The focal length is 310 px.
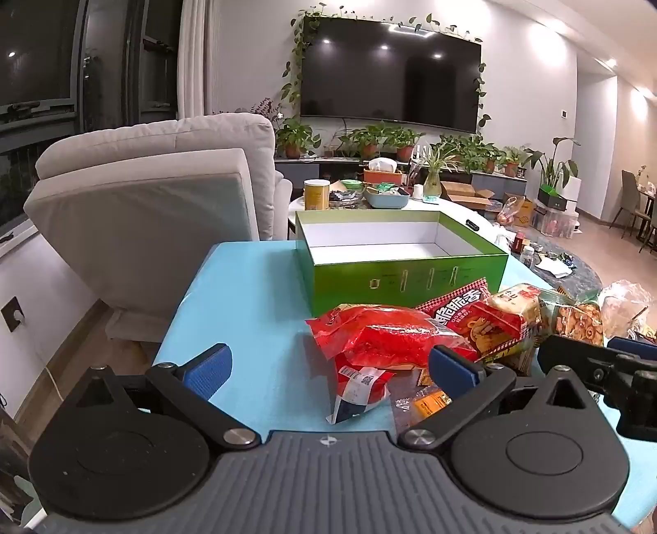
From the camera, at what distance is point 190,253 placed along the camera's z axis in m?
0.61

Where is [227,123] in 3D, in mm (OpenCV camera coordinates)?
(-203, -306, 541)

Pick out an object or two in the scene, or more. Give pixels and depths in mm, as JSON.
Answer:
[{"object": "open green box", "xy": [404, 284], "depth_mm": 371}, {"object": "red bag", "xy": [382, 337], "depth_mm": 236}, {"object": "blue table", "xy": [246, 312], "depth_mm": 370}, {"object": "grey armchair", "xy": [156, 197], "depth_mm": 479}]

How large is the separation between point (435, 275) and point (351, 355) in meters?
0.19

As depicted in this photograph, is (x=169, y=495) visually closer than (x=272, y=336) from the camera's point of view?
Yes

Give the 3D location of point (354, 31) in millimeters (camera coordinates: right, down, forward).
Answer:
(218, -2036, 1974)

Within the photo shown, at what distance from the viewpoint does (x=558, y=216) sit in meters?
2.25

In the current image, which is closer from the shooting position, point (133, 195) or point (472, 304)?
point (472, 304)

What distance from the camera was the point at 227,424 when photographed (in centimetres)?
6.5

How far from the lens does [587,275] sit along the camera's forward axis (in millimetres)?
903

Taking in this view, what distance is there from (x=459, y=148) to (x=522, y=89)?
3.693 ft

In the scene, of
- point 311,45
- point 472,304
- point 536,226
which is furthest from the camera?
point 536,226

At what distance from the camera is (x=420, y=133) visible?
2458 mm

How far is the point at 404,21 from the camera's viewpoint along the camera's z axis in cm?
194.4

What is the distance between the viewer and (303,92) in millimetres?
2220

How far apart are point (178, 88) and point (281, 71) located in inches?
33.66

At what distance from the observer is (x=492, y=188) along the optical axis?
253.1 cm

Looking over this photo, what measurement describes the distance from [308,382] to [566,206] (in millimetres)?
3013
